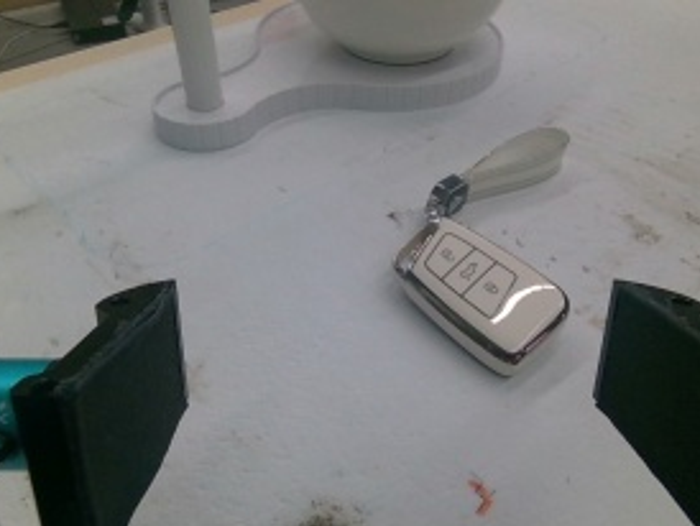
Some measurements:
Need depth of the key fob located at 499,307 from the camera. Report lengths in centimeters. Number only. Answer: 20.1
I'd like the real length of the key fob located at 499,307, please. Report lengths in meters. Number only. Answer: 0.064
